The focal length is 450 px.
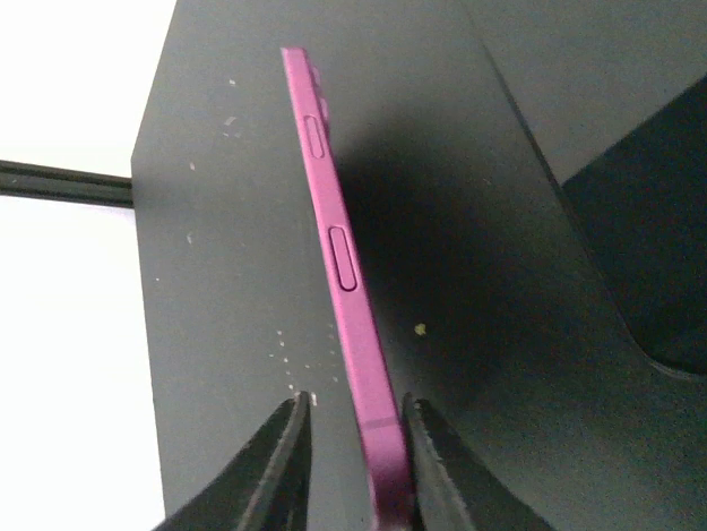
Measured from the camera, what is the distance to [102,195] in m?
0.536

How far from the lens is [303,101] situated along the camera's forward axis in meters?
0.117

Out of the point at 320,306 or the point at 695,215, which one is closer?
the point at 695,215

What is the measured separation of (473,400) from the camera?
0.125 m

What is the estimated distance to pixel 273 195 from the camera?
0.229 m

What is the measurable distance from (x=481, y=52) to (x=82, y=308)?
1.531 feet

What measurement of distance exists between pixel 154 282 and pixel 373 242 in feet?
1.081

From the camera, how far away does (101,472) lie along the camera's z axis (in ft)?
1.234

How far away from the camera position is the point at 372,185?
0.539 feet

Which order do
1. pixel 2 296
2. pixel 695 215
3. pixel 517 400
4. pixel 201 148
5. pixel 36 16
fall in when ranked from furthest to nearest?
pixel 2 296 → pixel 36 16 → pixel 201 148 → pixel 517 400 → pixel 695 215

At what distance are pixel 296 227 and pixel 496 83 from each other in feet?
0.371

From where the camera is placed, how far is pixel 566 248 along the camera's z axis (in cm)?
10.5

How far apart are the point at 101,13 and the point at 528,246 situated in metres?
0.449

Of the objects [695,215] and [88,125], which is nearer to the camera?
[695,215]

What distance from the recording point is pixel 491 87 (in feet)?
0.405

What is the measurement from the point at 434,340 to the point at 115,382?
0.392 meters

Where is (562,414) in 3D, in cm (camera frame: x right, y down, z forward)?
(5.0, 3.5, 10.4)

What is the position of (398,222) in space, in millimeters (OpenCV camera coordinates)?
(15, -15, 153)

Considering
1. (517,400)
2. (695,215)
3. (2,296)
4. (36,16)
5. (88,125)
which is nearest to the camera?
(695,215)

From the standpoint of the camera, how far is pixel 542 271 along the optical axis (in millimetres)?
110

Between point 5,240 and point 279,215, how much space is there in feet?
1.329

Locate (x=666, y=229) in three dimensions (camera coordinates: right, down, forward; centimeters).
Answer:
(6.1, -0.7, 8.6)

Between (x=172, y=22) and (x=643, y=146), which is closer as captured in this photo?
(x=643, y=146)
